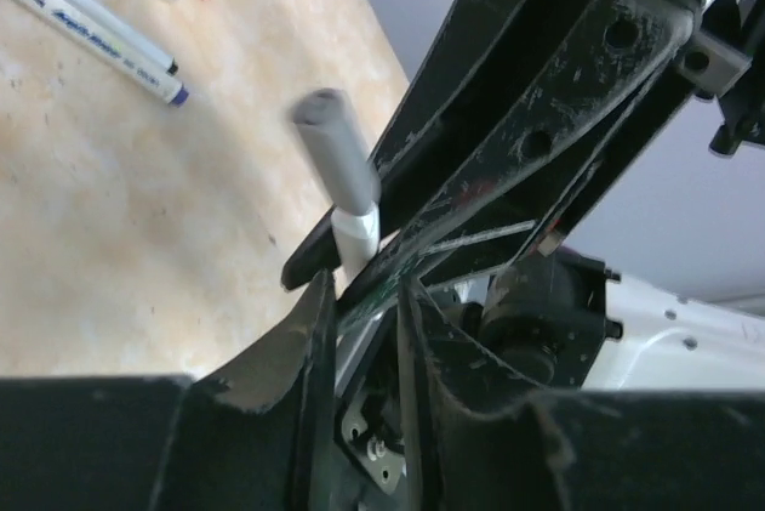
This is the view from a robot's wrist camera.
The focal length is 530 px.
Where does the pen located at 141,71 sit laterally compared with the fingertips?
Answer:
0.118 m left.
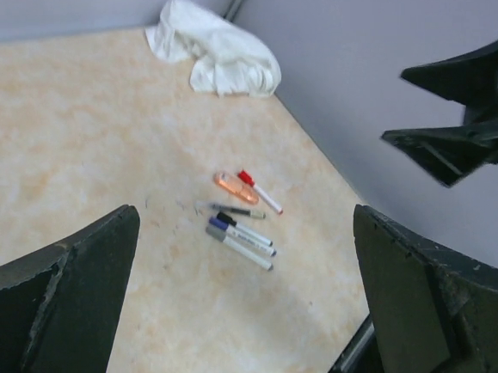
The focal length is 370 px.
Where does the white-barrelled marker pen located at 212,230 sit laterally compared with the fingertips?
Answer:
0.051 m left.
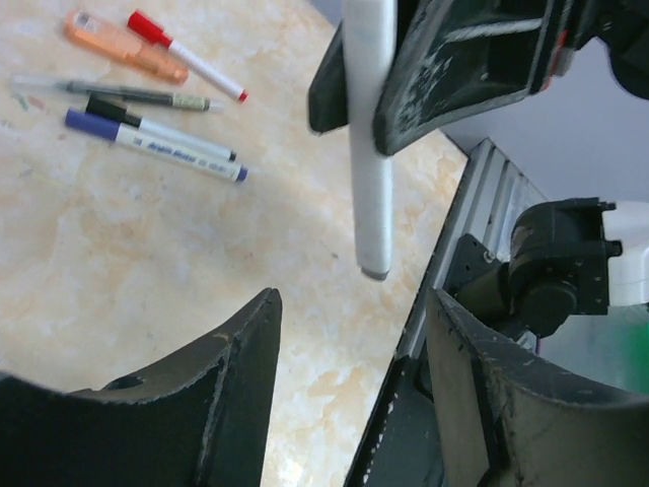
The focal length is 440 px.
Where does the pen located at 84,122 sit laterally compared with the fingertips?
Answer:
0.175 m left.
